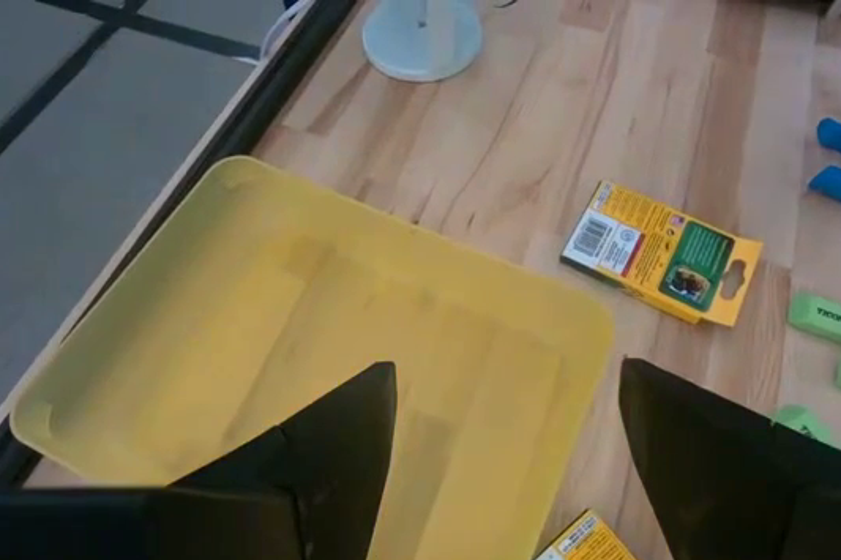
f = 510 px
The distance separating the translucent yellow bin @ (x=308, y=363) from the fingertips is 24.6 cm.
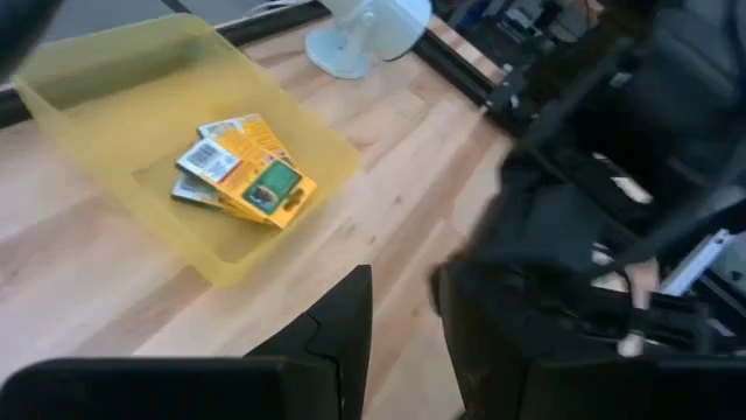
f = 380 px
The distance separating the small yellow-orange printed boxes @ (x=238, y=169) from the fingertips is 30.5 cm.
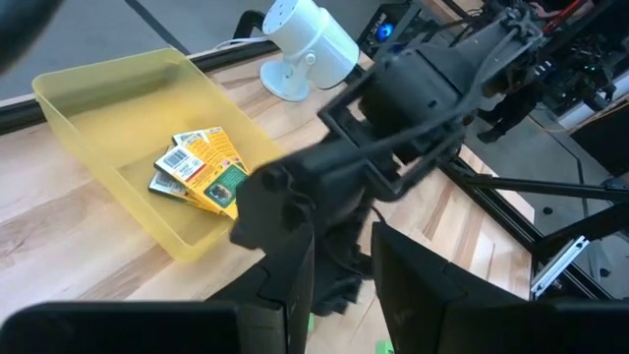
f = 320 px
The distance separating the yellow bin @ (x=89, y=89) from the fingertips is 42.1 cm.
